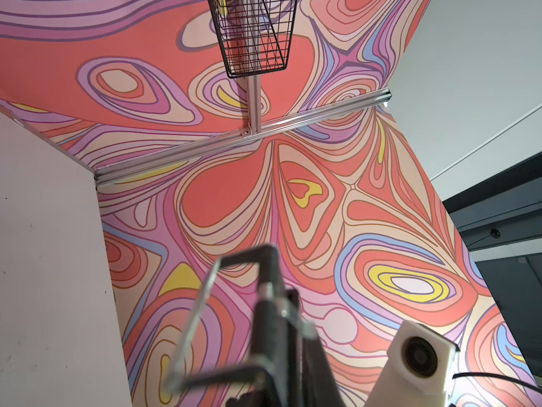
depth from camera for the surface at (386, 137)
In metres, please. Leave out the unit.
=> 0.825
Camera-to-surface at (8, 73) range? In metres, please. Leave out the unit.
=> 0.447
The surface at (443, 366) vs the surface at (273, 111): is the first one nearer the camera?
=> Yes.
Tell me whether the surface at (39, 335) is closer to the camera than the surface at (150, 39).
=> Yes.
How far into the scene is the surface at (74, 109), counting from the camera? In metres, please. Leave out the unit.
=> 0.544
